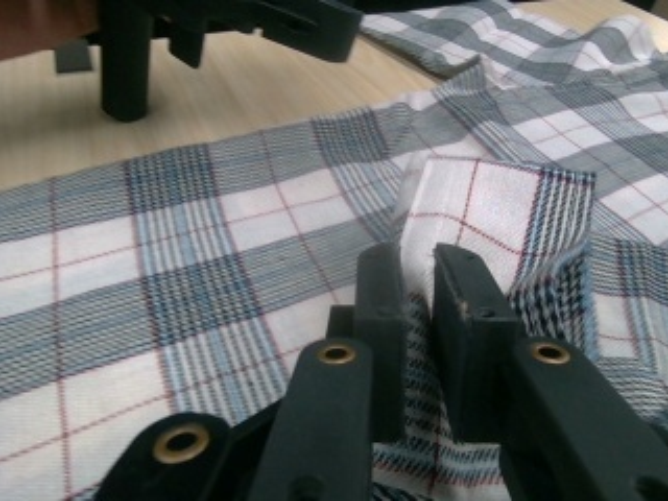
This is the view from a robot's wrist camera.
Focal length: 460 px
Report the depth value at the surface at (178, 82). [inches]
11.6 in
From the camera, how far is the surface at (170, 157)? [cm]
22.9 cm
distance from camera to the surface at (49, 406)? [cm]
14.9 cm
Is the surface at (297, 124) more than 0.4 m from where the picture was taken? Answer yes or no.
no
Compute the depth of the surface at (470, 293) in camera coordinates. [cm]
8.2 cm
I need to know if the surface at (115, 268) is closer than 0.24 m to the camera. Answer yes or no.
yes
